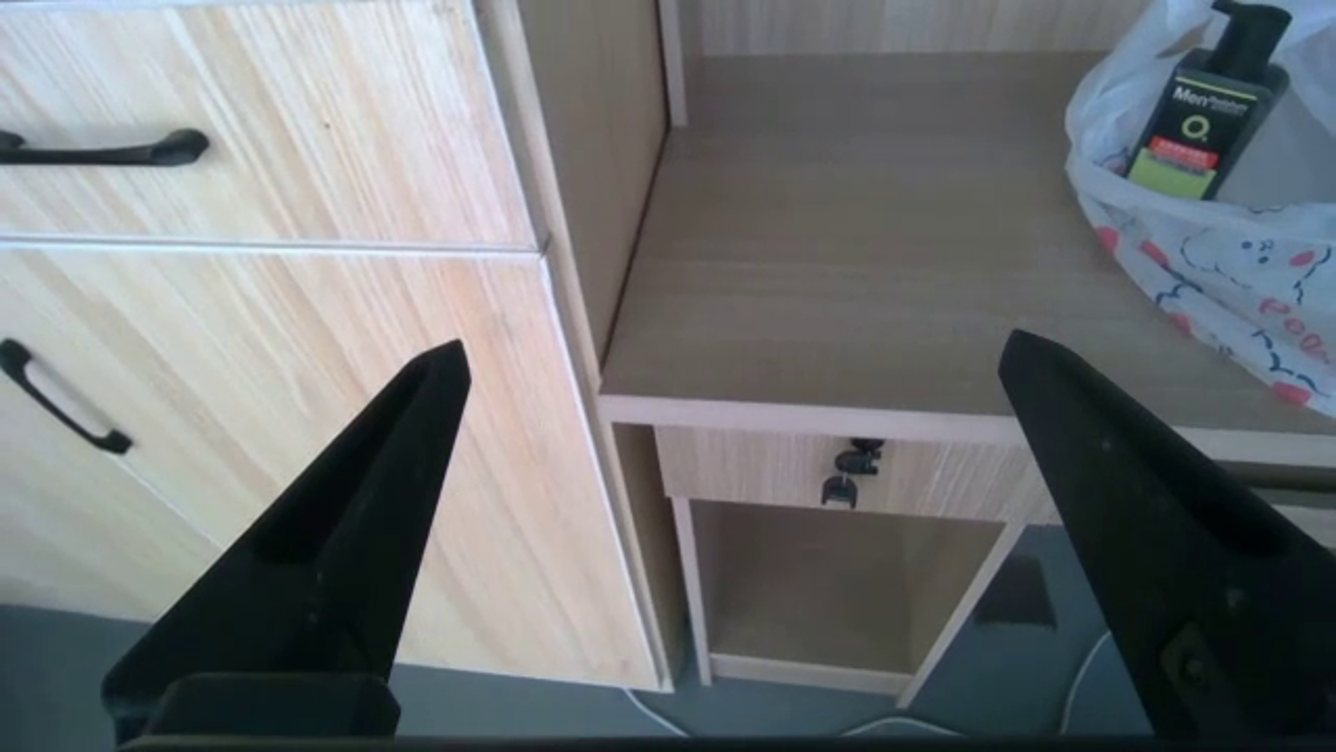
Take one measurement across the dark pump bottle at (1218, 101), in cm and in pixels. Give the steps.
True size ≈ 5.8 cm
Edge pixels: (1174, 75), (1257, 124)
Apparent size = √((1257 − 1174)² + (124 − 75)²) = 96 px
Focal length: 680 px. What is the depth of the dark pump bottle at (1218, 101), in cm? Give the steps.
Depth = focal length × true size / apparent size = 680 × 5.8 / 96 = 41.1 cm
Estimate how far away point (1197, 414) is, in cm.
37.7
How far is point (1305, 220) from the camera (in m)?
0.347
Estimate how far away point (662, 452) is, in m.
0.489
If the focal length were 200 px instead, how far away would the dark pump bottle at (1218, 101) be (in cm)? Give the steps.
Depth = focal length × true size / apparent size = 200 × 5.8 / 96 = 12.1 cm
